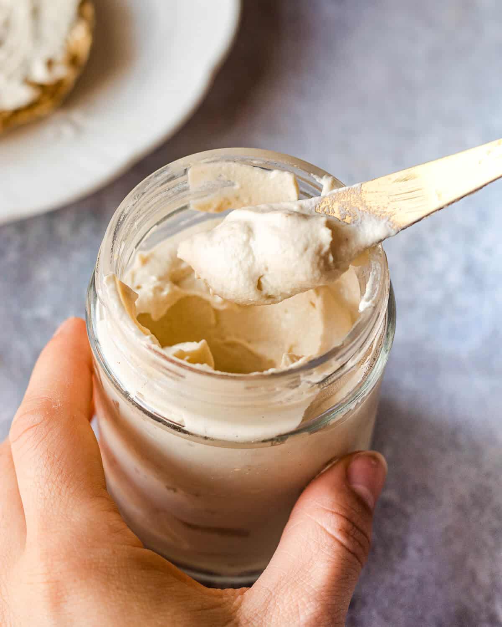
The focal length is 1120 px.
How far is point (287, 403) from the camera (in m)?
0.259
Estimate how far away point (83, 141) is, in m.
0.384
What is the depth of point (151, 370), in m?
0.260
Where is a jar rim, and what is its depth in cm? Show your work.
Position in the image: (254, 378)
Opposite edges: (108, 225), (380, 371)
Span in the image = sqrt((380 - 108)^2 + (371 - 225)^2) = 309 px
Physical span: about 7.4 cm
Depth = focal length * physical span / span in the image = 1120 * 7.4 / 309 = 26.8 cm
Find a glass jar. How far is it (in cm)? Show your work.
Position in the image: (221, 465)
Opposite edges: (212, 151), (228, 581)
Span in the image = sqrt((228 - 212)^2 + (581 - 151)^2) = 430 px
Physical span: about 10.6 cm
Depth = focal length * physical span / span in the image = 1120 * 10.6 / 430 = 27.6 cm
